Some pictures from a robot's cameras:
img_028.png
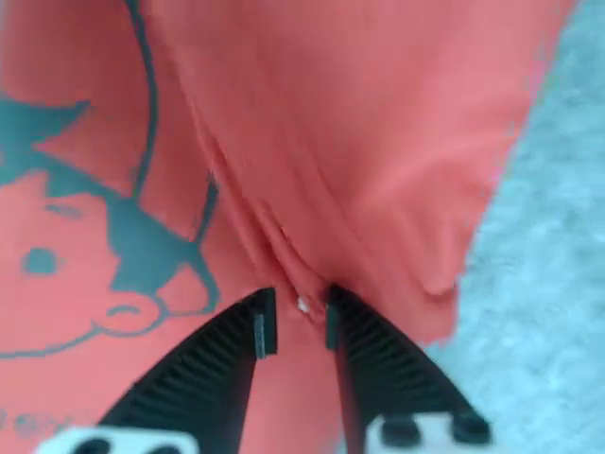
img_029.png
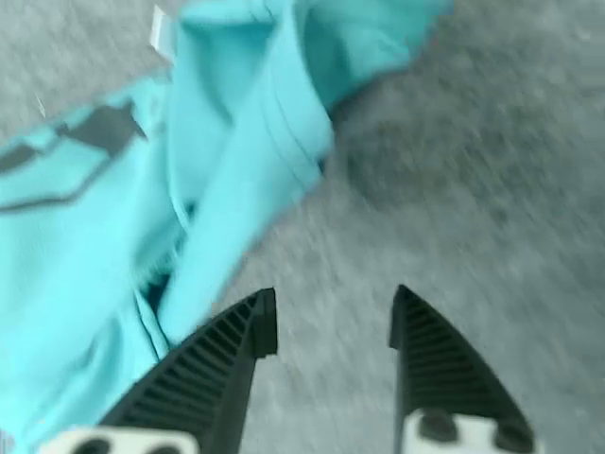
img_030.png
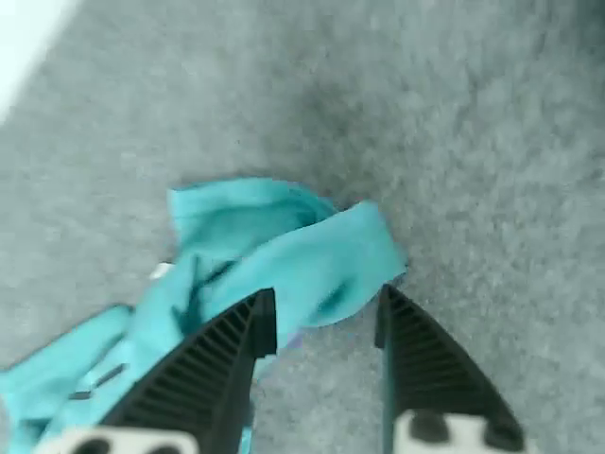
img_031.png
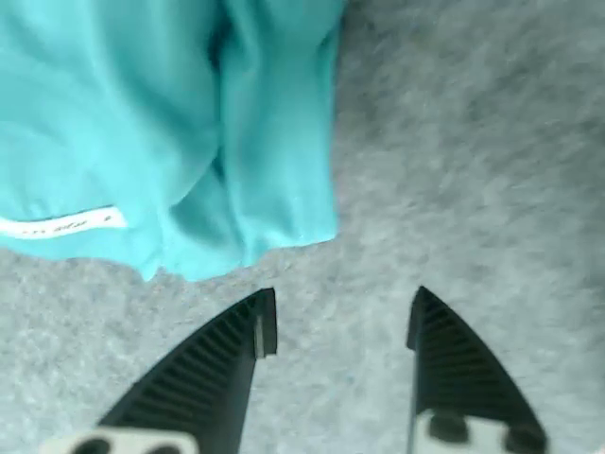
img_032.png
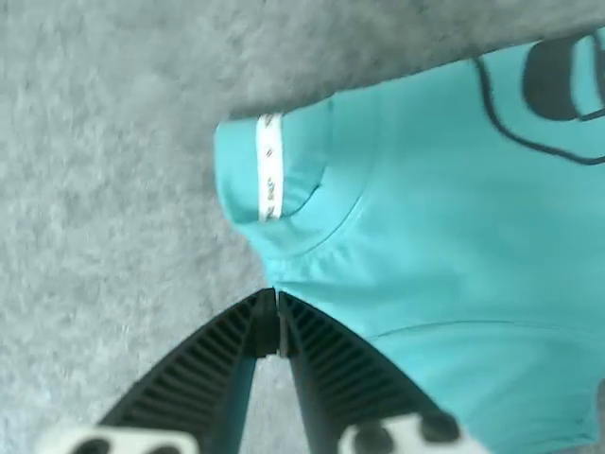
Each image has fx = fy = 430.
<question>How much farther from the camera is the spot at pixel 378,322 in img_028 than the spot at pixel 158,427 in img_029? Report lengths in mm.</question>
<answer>31 mm</answer>
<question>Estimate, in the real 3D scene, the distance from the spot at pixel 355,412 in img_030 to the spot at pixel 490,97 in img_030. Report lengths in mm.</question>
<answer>194 mm</answer>
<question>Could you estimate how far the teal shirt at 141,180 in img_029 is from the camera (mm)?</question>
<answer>207 mm</answer>
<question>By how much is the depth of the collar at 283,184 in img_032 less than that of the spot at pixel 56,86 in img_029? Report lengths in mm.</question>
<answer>32 mm</answer>
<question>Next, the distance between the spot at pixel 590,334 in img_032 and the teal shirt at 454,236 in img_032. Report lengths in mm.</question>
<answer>80 mm</answer>
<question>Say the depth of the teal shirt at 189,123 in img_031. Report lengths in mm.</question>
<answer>164 mm</answer>
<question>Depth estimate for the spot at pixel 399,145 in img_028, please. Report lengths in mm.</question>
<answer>116 mm</answer>
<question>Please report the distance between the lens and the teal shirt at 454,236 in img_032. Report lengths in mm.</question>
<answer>195 mm</answer>
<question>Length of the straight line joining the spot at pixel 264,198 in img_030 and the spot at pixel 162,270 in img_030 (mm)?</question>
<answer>85 mm</answer>
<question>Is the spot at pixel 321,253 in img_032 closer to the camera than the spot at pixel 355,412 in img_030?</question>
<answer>yes</answer>
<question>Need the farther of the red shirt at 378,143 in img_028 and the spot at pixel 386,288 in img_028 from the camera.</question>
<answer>the spot at pixel 386,288 in img_028</answer>
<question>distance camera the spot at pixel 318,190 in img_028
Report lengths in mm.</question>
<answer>125 mm</answer>
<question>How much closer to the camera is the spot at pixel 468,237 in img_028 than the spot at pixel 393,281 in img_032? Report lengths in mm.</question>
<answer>71 mm</answer>
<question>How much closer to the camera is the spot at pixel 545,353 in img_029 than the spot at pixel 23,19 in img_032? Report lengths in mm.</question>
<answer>31 mm</answer>
